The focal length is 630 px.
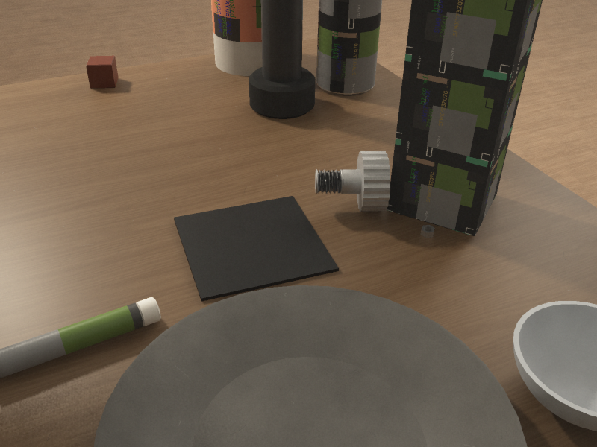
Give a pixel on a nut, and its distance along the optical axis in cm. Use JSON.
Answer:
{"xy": [427, 231], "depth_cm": 47.8}

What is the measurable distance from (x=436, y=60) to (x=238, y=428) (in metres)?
0.27

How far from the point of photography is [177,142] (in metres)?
0.60

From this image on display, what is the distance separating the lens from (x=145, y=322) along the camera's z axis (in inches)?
15.41

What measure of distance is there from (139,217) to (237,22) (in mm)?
302

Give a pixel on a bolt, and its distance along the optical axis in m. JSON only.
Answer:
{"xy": [360, 181], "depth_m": 0.490}

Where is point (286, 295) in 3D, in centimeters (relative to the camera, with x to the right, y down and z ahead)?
(-0.8, 4.5, 39.6)

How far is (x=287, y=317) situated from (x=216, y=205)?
0.16 metres

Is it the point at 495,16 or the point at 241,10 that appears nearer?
the point at 495,16

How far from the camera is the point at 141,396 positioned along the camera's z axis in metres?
0.33

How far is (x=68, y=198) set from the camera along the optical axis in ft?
1.70

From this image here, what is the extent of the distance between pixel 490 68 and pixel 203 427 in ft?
0.93

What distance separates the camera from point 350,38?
0.65 m

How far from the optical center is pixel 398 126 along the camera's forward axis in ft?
1.52

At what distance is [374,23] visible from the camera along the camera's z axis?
2.133ft

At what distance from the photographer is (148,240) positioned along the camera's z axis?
1.549ft

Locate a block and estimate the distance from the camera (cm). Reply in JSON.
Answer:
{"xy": [102, 71], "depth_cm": 68.5}

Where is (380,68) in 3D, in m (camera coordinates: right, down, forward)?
(0.098, -0.186, 0.754)

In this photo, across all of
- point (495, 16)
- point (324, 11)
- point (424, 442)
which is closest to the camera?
point (424, 442)

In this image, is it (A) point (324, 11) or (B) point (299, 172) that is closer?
(B) point (299, 172)

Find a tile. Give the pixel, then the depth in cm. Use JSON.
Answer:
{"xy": [251, 247], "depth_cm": 46.2}
